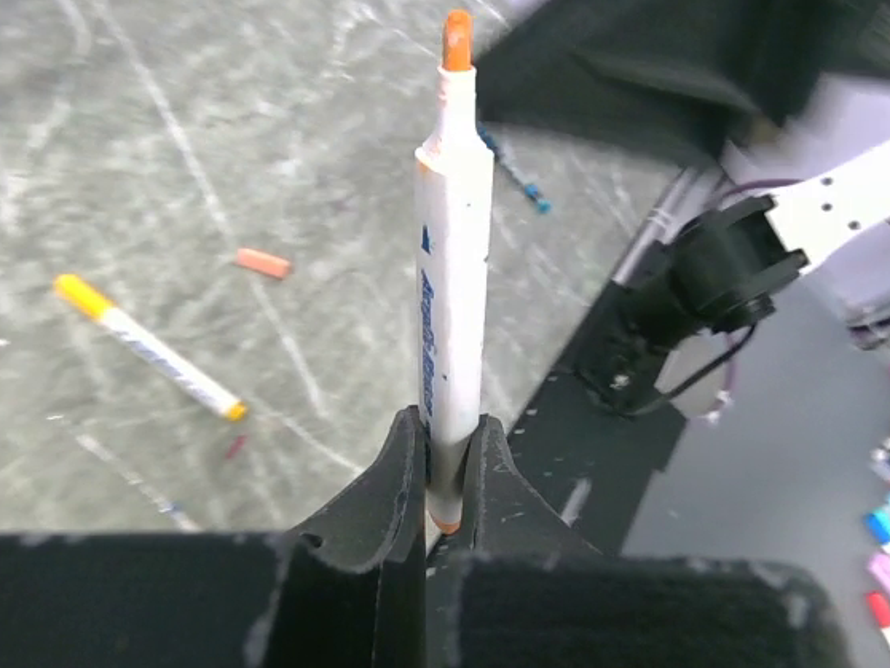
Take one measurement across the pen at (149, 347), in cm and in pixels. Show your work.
Physical size ≈ 12.5 cm
Opposite edges: (58, 278), (241, 417)
Size in the image = √((241 − 58)² + (417 − 278)²) = 230 px
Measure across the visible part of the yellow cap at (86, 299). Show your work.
Physical size ≈ 3.0 cm
Opposite edges: (58, 278), (103, 311)
Size in the image = √((103 − 58)² + (311 − 278)²) = 56 px
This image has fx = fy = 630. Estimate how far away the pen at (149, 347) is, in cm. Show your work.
Depth = focal length × physical size / size in the image = 630 × 12.5 / 230 = 34.2 cm
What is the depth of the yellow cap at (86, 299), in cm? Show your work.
Depth = focal length × physical size / size in the image = 630 × 3.0 / 56 = 33.8 cm
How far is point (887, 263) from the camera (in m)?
0.713
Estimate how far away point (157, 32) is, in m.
0.446
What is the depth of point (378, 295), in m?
0.447
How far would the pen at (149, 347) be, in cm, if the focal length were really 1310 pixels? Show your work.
Depth = focal length × physical size / size in the image = 1310 × 12.5 / 230 = 71.2 cm
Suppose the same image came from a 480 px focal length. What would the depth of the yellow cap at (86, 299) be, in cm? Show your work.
Depth = focal length × physical size / size in the image = 480 × 3.0 / 56 = 25.7 cm
